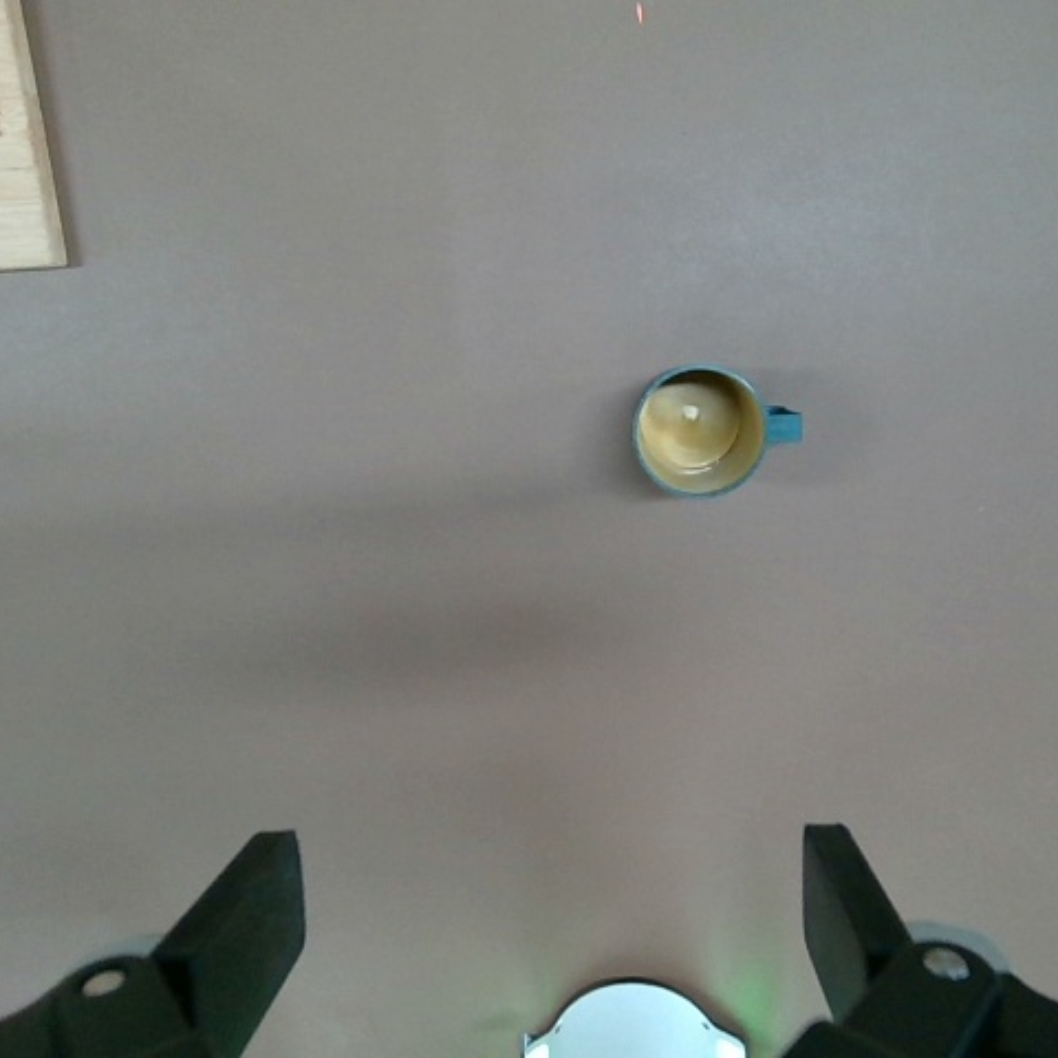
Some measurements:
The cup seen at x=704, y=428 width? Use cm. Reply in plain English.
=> Just about 9.3 centimeters.
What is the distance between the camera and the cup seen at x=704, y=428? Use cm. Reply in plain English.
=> About 60.7 centimeters.
